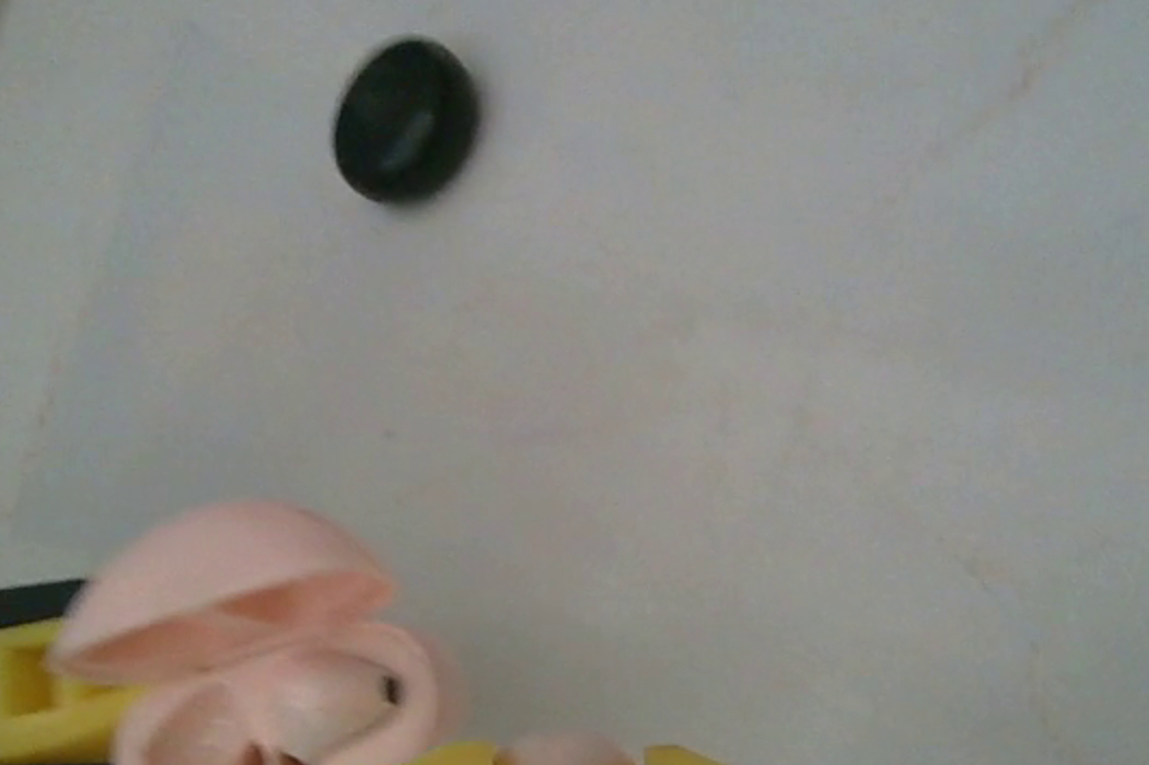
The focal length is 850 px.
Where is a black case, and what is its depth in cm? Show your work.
Location: (406, 115)
Edge pixels: (386, 201), (427, 40)
Size in the image = √((427 - 386)² + (201 - 40)²) = 166 px
Real size ≈ 4.7 cm
Depth = focal length · real size / size in the image = 850 · 4.7 / 166 = 24.1 cm
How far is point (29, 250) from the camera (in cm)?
40.7
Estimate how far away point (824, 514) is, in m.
0.175
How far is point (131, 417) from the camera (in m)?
0.329
